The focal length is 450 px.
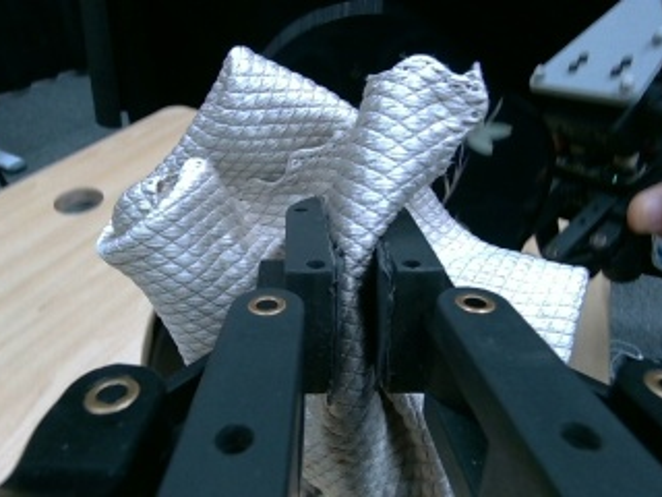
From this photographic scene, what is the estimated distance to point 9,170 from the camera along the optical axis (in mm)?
1524

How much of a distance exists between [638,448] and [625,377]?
0.64 inches

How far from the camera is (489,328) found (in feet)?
0.225

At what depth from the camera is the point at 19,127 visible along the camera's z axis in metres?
1.768

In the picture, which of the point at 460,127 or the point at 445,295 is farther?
the point at 460,127

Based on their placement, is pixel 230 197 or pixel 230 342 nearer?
pixel 230 342

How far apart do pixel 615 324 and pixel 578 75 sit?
132.3 cm

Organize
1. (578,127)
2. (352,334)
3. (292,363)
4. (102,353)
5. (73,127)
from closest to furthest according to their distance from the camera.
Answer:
(292,363)
(352,334)
(578,127)
(102,353)
(73,127)

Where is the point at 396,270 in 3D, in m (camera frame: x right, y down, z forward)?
(0.011, 0.004, 0.081)

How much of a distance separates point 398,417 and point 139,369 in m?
0.056

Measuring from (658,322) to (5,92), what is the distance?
8.638 feet

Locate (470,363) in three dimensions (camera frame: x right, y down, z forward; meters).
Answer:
(0.019, 0.016, 0.063)

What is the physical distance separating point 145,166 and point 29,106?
1.863 m

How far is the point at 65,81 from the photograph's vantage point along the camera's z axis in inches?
84.78

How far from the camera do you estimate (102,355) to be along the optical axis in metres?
0.320

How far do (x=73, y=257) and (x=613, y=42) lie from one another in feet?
1.382

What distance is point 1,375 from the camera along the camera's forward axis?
0.300 m

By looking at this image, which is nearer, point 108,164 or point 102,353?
point 102,353

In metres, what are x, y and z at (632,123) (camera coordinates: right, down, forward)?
(0.135, -0.056, 0.206)

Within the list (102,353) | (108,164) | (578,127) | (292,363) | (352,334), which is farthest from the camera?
(108,164)

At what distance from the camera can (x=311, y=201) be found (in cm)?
10.7

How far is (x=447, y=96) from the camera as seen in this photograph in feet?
0.309

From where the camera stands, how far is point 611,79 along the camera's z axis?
203mm
